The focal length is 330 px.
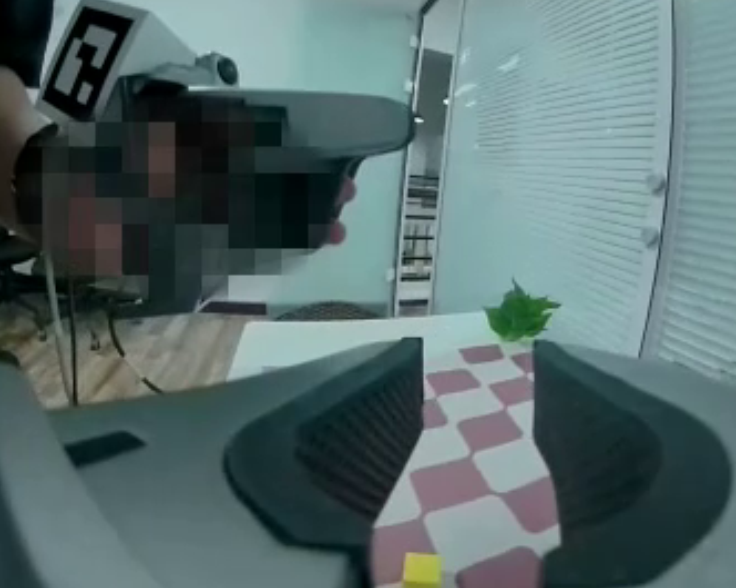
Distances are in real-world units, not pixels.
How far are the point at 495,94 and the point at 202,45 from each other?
2.10 meters

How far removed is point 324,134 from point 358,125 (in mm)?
10

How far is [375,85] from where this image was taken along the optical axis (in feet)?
7.04

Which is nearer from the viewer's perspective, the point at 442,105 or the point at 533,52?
the point at 533,52

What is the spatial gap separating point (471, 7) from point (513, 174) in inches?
37.77

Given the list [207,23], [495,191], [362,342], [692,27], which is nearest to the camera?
[692,27]

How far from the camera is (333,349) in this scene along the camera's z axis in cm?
71.1

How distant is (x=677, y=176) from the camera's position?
1.286ft

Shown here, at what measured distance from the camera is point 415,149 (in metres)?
2.39

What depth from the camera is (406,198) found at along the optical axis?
8.141 feet

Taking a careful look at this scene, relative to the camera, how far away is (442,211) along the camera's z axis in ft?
5.01

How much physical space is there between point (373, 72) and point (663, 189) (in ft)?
7.45

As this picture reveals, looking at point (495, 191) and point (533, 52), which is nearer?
point (533, 52)

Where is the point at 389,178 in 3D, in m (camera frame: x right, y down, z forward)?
(0.131, -0.841, 2.409)

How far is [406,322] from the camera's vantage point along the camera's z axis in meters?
0.83

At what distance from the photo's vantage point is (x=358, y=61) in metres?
2.06

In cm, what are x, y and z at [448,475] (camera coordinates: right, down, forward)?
(8.8, 23.3, 41.9)
